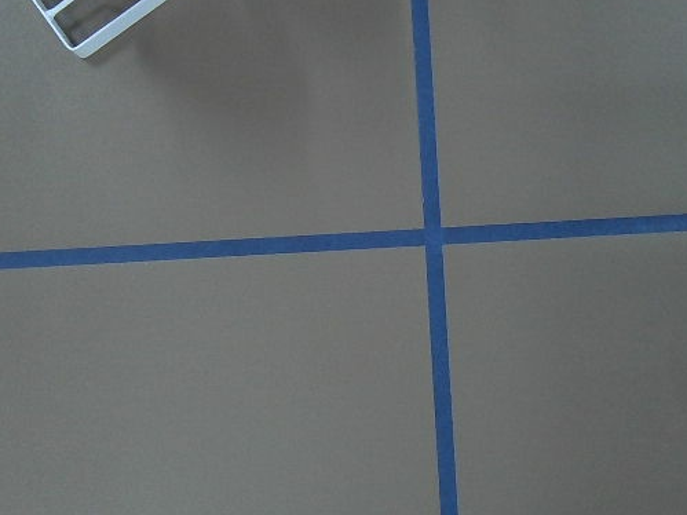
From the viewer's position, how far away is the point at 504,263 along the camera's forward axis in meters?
0.37

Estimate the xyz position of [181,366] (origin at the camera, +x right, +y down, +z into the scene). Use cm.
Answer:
(-9.6, 6.5, 38.1)

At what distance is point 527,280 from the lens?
1.212ft

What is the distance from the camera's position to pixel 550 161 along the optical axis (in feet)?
1.22

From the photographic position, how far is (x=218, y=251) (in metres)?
0.38

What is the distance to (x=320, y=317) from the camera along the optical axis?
0.38 metres

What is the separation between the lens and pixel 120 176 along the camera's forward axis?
386mm

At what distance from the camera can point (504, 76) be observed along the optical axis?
37.4cm

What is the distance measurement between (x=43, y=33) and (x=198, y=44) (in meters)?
0.10

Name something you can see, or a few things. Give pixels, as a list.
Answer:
- wire rack (119, 3)

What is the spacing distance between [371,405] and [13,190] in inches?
9.88

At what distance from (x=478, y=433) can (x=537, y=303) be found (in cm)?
8.2

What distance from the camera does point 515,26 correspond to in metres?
0.38

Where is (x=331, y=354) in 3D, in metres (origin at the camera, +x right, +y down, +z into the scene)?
(-0.007, 0.057, 0.375)

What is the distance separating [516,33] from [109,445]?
0.34m
